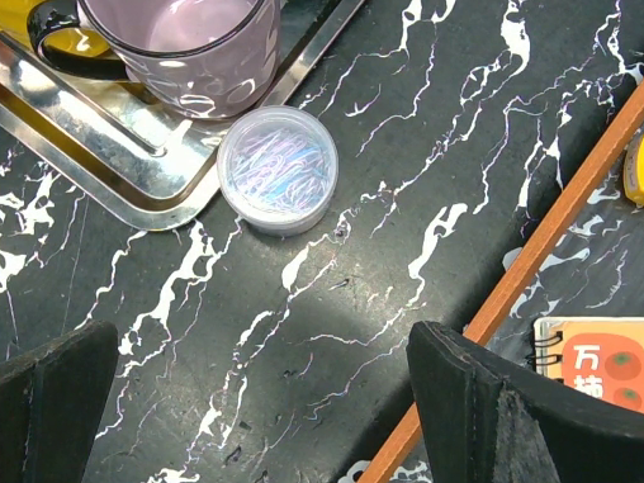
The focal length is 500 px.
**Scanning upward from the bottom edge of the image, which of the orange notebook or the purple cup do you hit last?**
The purple cup

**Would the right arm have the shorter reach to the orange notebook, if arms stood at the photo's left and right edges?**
Yes

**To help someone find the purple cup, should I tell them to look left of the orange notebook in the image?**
Yes

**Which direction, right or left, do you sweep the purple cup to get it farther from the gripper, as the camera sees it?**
Left

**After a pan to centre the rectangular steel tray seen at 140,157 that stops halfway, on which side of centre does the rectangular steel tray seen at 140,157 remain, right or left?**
Left

